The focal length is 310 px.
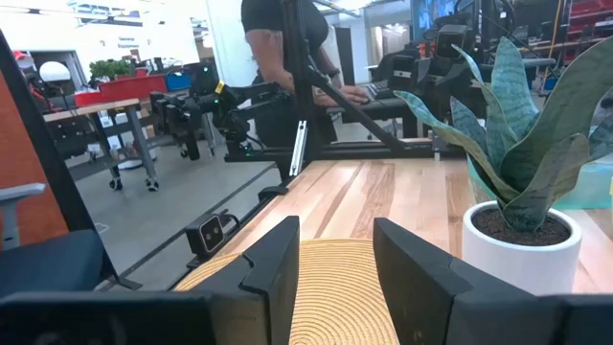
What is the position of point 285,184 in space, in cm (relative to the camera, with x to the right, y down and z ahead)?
(-4.8, 2.0, 69.6)

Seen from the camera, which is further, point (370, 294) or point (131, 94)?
point (131, 94)

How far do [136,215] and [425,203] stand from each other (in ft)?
9.815

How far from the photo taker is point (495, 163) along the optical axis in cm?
26.3

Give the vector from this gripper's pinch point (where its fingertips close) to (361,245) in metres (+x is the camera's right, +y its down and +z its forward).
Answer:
(0.064, 0.078, 0.319)

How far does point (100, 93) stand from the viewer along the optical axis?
3.127 m

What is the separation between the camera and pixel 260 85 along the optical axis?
93.8 cm

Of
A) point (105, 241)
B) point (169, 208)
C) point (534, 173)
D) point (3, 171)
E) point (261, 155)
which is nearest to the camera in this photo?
point (534, 173)

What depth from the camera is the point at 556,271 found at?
25.9 cm

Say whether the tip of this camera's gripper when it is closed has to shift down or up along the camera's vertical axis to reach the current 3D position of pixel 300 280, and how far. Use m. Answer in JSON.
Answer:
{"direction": "down", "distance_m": 0.108}

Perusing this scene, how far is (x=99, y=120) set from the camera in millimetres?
3322

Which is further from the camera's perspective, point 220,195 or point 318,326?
point 220,195

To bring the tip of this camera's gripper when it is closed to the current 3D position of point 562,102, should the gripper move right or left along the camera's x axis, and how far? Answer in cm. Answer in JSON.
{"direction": "right", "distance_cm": 15.4}

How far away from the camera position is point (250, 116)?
36.46 inches

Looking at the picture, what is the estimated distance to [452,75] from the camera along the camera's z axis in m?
0.502

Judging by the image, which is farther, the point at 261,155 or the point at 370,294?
the point at 261,155

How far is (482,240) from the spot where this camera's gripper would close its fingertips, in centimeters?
23.5

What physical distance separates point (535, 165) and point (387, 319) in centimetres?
18.9

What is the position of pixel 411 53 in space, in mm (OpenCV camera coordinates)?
(188, -220, 560)

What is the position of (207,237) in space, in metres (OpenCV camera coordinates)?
(-0.143, 0.088, 0.444)

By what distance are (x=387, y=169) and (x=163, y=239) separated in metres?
2.183

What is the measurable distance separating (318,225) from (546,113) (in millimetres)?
349

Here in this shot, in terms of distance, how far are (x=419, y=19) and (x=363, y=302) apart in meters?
1.465

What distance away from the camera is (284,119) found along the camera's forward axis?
0.950m

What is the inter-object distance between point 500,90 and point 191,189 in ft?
11.215

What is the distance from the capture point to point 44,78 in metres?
2.548

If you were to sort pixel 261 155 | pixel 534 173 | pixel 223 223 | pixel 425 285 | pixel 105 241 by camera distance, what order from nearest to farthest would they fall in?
pixel 425 285 < pixel 534 173 < pixel 223 223 < pixel 261 155 < pixel 105 241
